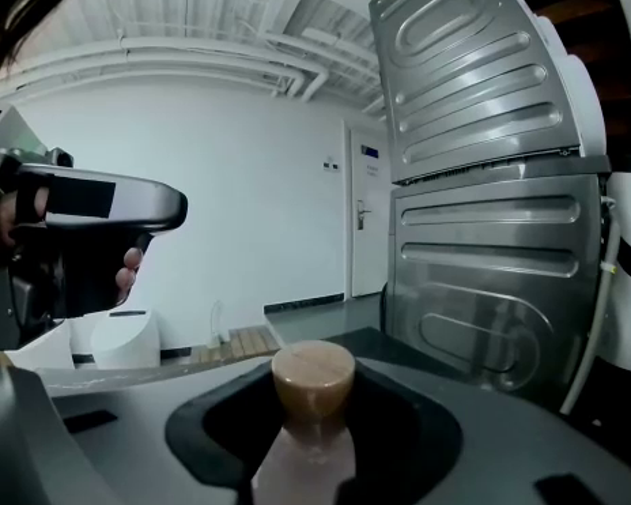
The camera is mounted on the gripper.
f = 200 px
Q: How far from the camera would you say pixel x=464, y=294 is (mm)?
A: 389 mm.
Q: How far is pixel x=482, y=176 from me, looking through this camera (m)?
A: 0.339 m.
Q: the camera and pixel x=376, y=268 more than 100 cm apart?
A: Yep.
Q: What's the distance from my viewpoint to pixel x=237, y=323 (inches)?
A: 68.4 in.
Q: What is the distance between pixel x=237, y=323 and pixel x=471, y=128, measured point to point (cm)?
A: 196.9 cm.
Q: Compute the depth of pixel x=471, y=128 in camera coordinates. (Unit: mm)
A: 341 mm.
